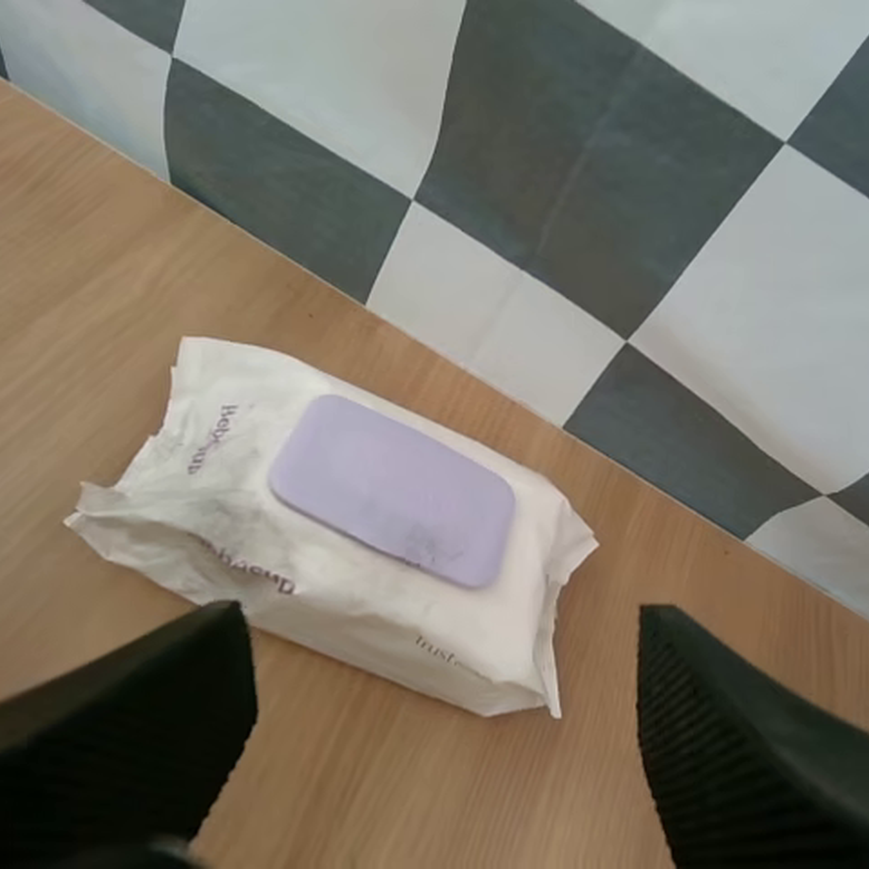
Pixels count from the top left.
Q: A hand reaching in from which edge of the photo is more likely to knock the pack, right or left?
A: Left.
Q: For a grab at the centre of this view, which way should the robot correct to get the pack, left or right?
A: Left.
